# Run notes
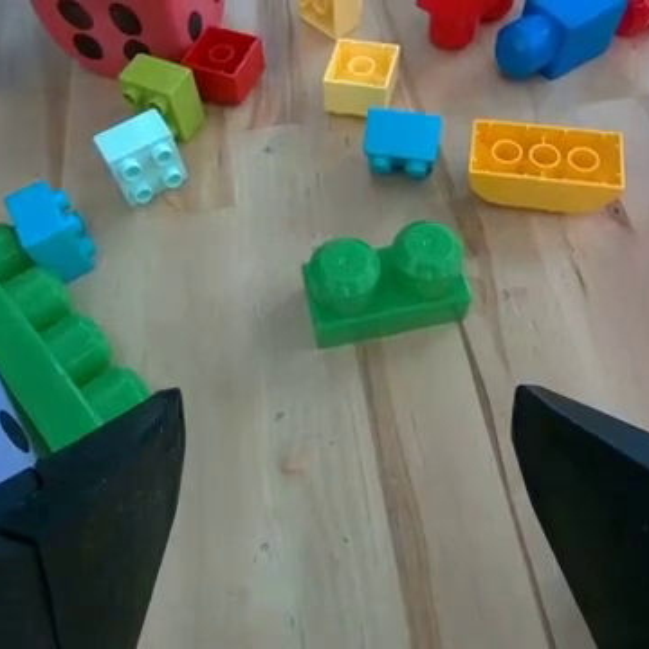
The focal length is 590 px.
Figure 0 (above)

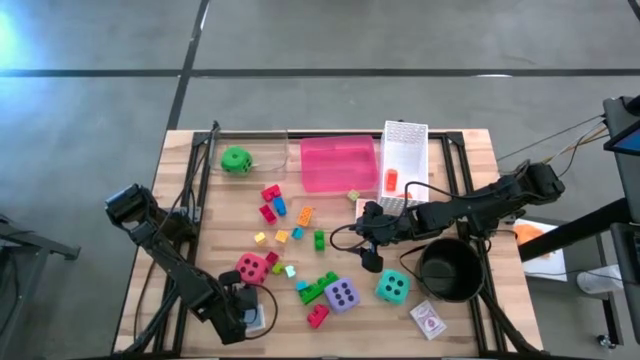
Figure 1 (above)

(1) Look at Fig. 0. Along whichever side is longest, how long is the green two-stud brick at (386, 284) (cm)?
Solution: 6.0 centimetres.
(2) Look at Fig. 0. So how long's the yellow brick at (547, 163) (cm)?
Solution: 6.5 centimetres.
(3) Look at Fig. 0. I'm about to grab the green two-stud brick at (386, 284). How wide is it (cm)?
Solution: 3.6 centimetres.
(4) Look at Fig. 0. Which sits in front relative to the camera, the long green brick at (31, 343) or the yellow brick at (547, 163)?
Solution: The long green brick.
